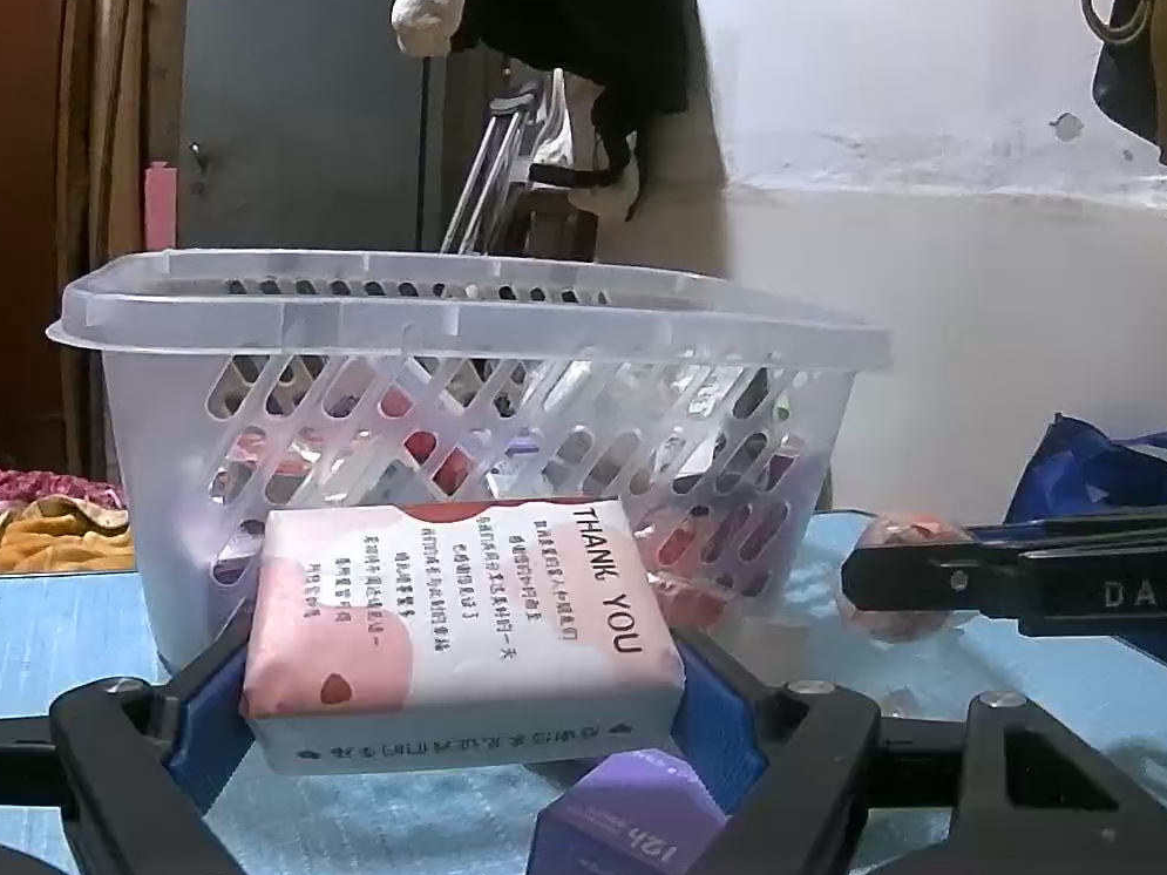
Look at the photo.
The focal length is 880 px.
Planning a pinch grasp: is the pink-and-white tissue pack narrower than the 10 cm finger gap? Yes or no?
yes
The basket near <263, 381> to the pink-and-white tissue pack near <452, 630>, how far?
around 12.9 cm
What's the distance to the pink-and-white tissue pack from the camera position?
around 13.3 cm
